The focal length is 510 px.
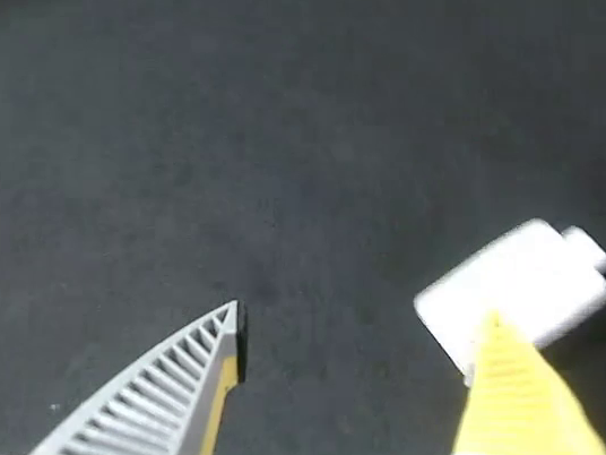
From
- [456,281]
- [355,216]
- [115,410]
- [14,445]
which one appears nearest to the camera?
[115,410]

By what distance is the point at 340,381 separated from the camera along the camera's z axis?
0.592 feet

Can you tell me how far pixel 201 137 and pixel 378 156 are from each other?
0.263 ft

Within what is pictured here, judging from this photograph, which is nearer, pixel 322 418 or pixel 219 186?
pixel 322 418

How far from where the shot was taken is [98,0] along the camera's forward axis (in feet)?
0.895

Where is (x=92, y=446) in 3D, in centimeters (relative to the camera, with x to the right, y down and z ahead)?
(-3.3, 3.5, 8.0)

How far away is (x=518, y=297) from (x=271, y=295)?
8.5 cm

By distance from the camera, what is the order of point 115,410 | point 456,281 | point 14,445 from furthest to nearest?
1. point 14,445
2. point 456,281
3. point 115,410

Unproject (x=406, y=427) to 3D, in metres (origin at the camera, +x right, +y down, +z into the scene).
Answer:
(0.034, 0.065, 0.171)

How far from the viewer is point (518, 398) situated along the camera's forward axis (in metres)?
0.094

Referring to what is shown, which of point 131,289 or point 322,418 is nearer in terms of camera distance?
point 322,418

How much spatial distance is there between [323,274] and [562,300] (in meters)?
0.077

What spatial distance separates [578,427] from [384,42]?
0.540 ft

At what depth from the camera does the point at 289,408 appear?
18.4 cm

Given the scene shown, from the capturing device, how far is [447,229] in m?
0.183

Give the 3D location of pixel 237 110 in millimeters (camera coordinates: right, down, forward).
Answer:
(-29, -51, 225)

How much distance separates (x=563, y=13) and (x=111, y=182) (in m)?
0.197

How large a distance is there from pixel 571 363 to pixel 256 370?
0.340 ft

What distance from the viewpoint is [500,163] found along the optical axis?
18.4cm

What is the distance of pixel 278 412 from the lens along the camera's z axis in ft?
0.605

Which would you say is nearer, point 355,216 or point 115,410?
point 115,410

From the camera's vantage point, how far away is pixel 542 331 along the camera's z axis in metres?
0.160

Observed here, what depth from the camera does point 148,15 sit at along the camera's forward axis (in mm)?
258
